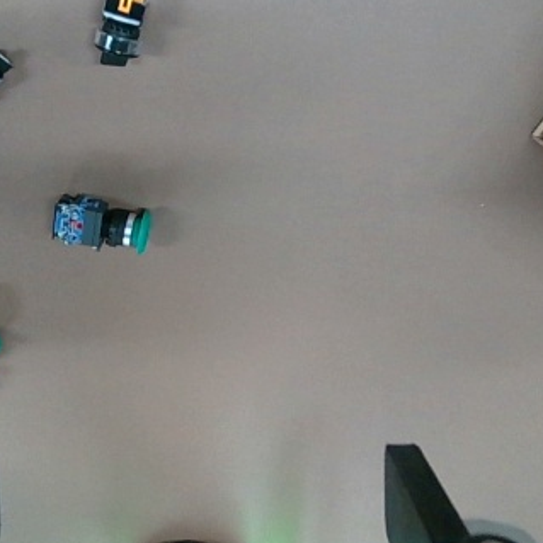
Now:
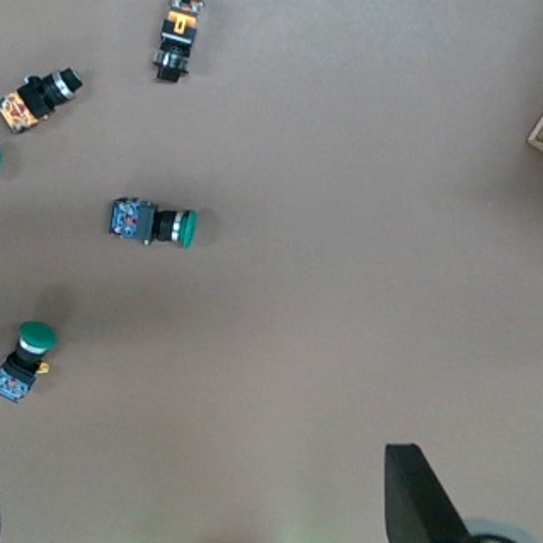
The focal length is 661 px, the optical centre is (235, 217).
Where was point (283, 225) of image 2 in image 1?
[250, 225]
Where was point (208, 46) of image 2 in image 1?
[162, 21]
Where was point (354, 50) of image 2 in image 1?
[338, 27]
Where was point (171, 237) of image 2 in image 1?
[122, 242]
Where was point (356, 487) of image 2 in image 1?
[323, 479]
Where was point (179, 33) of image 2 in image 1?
[125, 12]
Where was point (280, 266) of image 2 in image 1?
[246, 268]
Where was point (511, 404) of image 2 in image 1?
[488, 403]
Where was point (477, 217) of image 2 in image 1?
[468, 217]
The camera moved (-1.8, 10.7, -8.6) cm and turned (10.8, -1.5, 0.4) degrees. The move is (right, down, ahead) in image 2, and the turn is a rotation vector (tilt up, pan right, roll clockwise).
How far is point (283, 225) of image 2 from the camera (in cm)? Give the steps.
Same point in image 1: (250, 225)
Lens distortion: small
With the camera's turn undone = (250, 225) rotated by (-10.8, 1.5, -0.4) degrees = (268, 351)
Disparity in y = 351 - 225 = 126 px
Pixels from centre = 351 - 217 = 134 px
Depth = (focal length * move down - pixels from centre * move ahead) / disparity = (661 * 10.7 - 134 * (-8.6)) / 126 = (7072.7 - (-1152.4)) / 126 = 8225.1 / 126 = 65.3 cm
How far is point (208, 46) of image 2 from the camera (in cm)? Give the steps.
Same point in image 1: (162, 21)
Lens distortion: small
With the camera's turn undone = (162, 21) rotated by (-10.8, 1.5, -0.4) degrees = (181, 152)
Disparity in y = 152 - 46 = 106 px
Pixels from centre = 152 - 217 = -65 px
Depth = (focal length * move down - pixels from centre * move ahead) / disparity = (661 * 10.7 - (-65) * (-8.6)) / 106 = (7072.7 - 559) / 106 = 6513.7 / 106 = 61.4 cm
